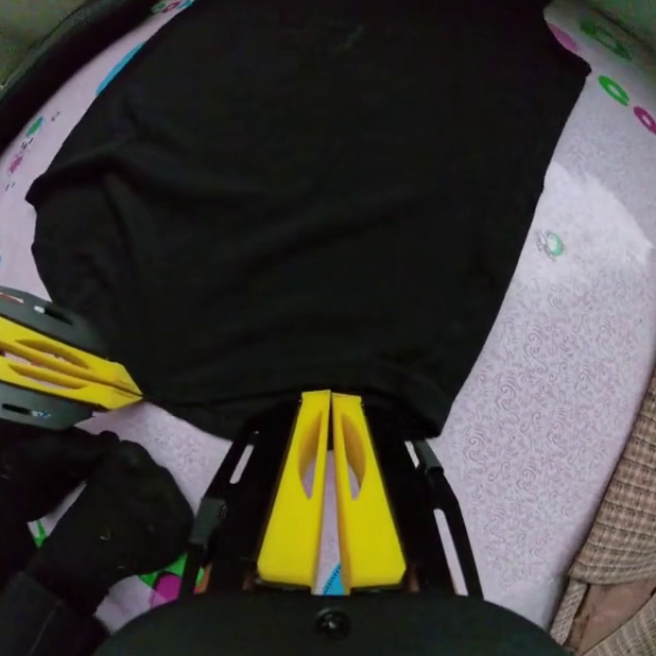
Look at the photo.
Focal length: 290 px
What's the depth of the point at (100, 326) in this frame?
7.1 in

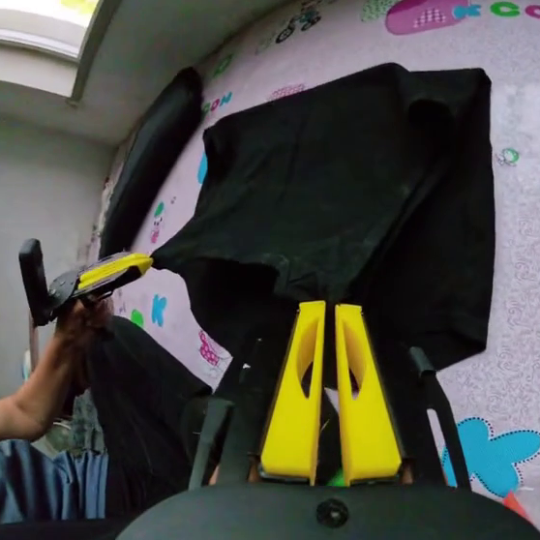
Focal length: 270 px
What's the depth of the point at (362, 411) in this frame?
2.5 in

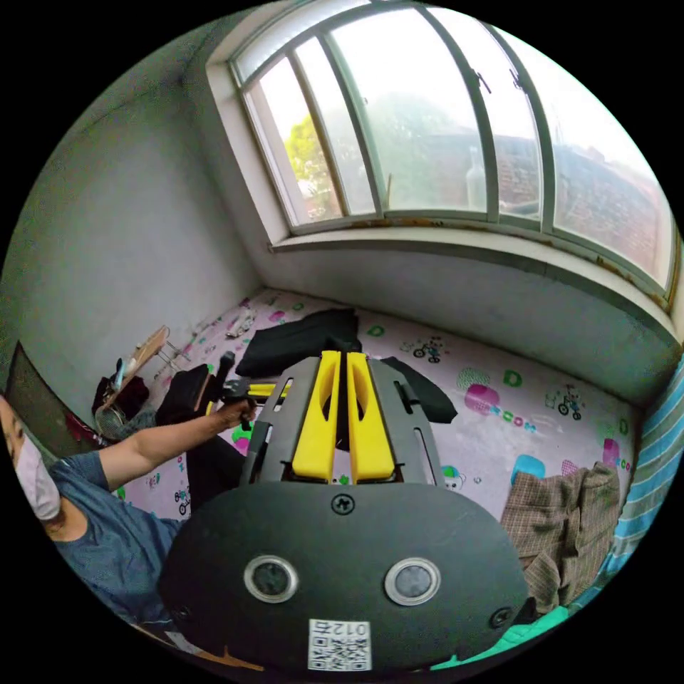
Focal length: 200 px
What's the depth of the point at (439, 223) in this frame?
25.8 in

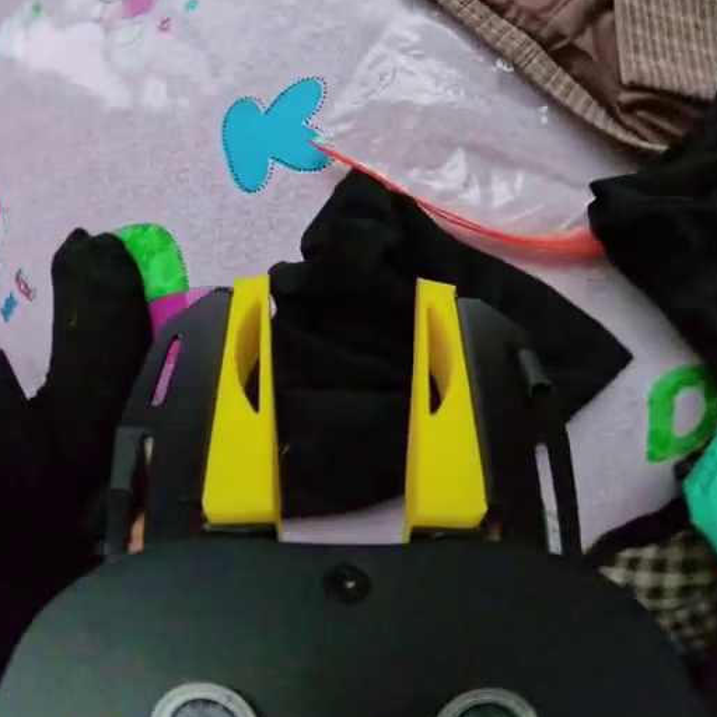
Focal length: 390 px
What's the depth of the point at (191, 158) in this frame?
9.1 in

